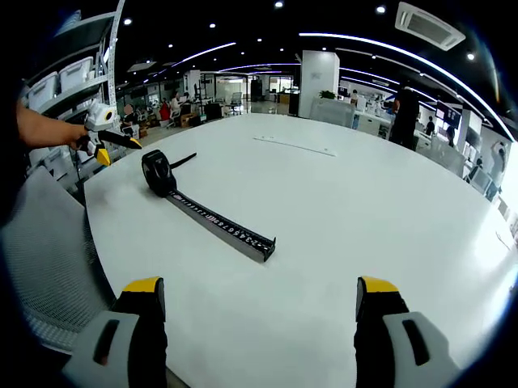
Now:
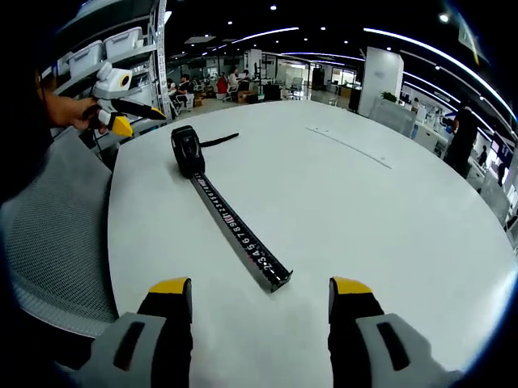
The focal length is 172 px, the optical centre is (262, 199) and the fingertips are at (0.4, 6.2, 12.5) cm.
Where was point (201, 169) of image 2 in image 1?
[173, 187]
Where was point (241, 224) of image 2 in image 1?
[223, 219]
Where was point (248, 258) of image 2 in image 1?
[238, 241]
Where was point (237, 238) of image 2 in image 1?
[224, 229]
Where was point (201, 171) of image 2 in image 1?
[174, 189]
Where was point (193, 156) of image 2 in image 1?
[165, 176]
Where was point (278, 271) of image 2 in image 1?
[264, 243]
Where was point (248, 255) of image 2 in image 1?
[237, 238]
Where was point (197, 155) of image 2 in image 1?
[169, 175]
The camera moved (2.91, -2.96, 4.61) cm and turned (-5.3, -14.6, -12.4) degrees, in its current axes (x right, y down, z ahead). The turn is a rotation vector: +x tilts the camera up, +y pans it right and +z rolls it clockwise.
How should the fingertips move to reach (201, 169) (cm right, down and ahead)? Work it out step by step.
In image 1: (173, 187)
Lens distortion: too large to triangulate
Depth ~ 28.9 cm
Right of the camera ~ -10.9 cm
Down from the camera ~ -5.5 cm
From the fingertips = (right, down, depth) - fingertips = (-10.9, -5.5, 28.9) - (0.4, 6.2, 12.5) = (-11.3, -11.7, 16.4) cm
Would the fingertips close on that exact spot? no
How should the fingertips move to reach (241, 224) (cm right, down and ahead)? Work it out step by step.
In image 1: (223, 219)
Lens distortion: small
With the camera's turn undone = (223, 219) rotated by (5.3, 14.6, 12.4) degrees = (266, 199)
Shift in x = 266 - 241 = 25 px
Pixels from centre = 266 - 262 = 4 px
Depth = (focal length * move right - pixels from centre * move ahead) / shift = (172 * 2.91 - 4 * 4.61) / 25 = (500.52 - 18.44) / 25 = 482.08 / 25 = 19.3 cm
Right of the camera = (x - centre x) * depth / focal length = (241 - 262) * 19.3 / 172 = -2.4 cm
Down from the camera = (y - centre y) * depth / focal length = (224 - 199) * 19.3 / 172 = 2.8 cm
From the fingertips = (right, down, depth) - fingertips = (-2.4, 2.8, 19.3) - (0.4, 6.2, 12.5) = (-2.8, -3.4, 6.8) cm
Would the fingertips close on that exact spot? no
